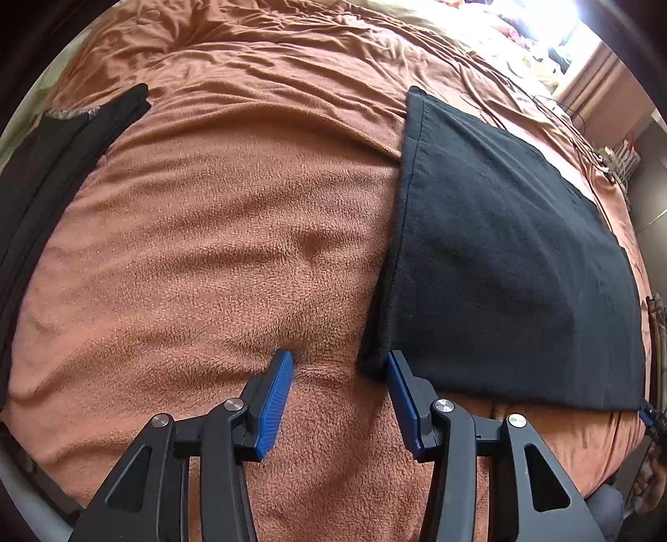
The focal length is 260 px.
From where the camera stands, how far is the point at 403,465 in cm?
11.4

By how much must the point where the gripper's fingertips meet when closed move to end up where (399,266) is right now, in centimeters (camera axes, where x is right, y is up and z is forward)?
(3.8, 4.9, 1.7)

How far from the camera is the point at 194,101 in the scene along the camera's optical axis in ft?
0.624

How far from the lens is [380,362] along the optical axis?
12.6cm

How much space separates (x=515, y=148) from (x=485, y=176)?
16.2 centimetres

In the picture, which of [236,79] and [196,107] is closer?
[196,107]

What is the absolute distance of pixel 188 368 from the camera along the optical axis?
0.360 ft

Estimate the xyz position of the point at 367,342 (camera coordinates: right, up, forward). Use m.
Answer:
(0.018, -0.028, 0.135)

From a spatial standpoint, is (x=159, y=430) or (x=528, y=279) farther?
(x=528, y=279)

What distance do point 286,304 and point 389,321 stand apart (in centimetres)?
5.6

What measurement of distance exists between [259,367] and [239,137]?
0.180m

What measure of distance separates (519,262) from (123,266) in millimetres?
279

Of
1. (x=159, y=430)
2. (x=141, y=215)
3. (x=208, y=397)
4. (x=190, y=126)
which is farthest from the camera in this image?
(x=190, y=126)

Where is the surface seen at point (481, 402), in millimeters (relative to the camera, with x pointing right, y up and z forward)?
(90, -69, 129)

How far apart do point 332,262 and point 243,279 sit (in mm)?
52

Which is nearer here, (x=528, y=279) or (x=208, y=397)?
(x=208, y=397)

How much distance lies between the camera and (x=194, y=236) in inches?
5.55

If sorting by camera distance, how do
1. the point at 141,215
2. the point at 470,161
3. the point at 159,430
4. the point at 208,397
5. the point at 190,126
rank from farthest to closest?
the point at 470,161 → the point at 190,126 → the point at 141,215 → the point at 208,397 → the point at 159,430

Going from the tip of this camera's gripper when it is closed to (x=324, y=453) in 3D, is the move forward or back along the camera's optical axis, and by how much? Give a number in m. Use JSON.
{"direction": "back", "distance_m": 0.020}

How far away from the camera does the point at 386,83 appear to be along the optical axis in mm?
282

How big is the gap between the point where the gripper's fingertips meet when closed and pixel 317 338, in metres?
0.013

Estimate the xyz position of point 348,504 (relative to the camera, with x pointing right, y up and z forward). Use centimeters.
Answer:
(0.7, -11.1, 9.9)

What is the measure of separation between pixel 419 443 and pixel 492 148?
0.323m

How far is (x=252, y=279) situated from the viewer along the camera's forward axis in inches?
5.42

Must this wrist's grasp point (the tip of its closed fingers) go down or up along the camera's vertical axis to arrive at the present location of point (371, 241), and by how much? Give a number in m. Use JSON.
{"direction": "up", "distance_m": 0.066}

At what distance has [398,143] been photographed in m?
0.212

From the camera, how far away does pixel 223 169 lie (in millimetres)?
160
